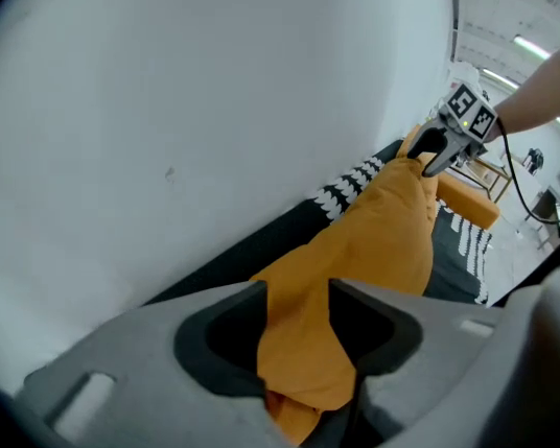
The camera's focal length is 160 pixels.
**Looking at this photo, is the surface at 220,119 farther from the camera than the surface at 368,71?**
No

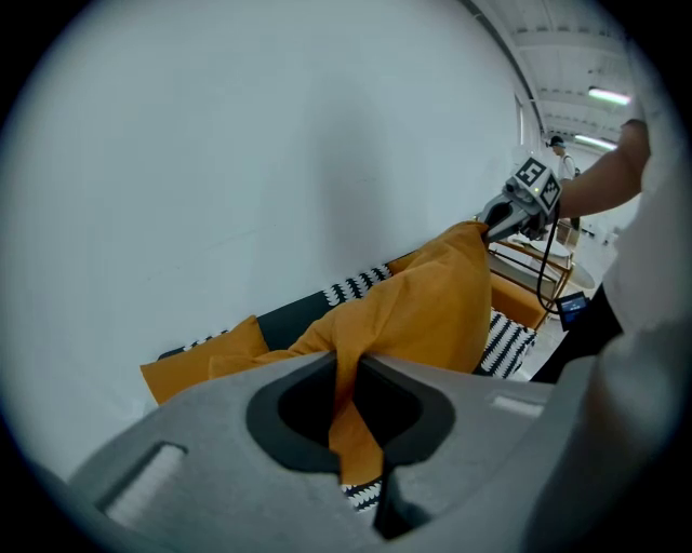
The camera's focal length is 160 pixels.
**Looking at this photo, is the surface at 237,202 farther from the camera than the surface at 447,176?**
No

